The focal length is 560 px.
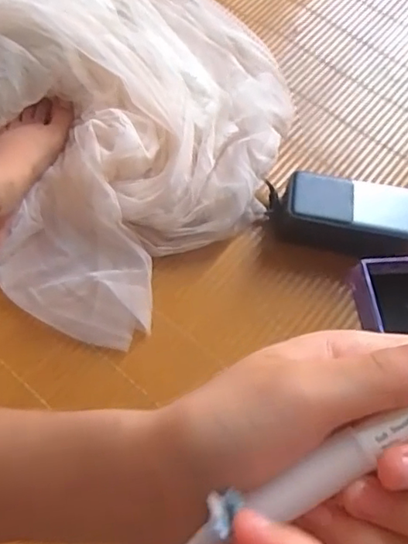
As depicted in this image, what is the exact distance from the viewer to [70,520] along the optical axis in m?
0.187

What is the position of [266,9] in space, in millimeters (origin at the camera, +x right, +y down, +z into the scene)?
(75, -323, 670)

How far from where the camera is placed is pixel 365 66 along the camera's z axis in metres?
0.652

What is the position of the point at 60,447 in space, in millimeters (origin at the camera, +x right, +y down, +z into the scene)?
(-50, 60, 192)

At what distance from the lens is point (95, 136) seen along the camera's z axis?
482 mm

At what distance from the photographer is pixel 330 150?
0.589 metres

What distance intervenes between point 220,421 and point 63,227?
0.380 m

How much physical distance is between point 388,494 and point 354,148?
0.491 meters

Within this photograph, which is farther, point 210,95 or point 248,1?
point 248,1

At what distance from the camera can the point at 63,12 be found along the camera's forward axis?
20.96 inches

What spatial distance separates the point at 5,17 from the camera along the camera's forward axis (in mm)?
526

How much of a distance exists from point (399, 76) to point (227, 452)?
0.605m

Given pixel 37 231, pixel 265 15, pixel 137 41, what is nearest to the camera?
pixel 37 231

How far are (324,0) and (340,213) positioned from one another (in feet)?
1.137

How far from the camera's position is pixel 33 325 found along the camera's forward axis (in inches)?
18.53

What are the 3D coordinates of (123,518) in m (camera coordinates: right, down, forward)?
(-0.025, 0.073, 0.171)

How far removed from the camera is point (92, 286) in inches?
18.56

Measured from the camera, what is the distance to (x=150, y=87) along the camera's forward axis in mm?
532

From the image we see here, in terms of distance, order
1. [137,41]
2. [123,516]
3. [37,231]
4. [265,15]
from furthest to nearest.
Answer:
[265,15] > [137,41] > [37,231] > [123,516]

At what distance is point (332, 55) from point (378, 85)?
0.064 m

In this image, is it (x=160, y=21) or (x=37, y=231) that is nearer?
(x=37, y=231)
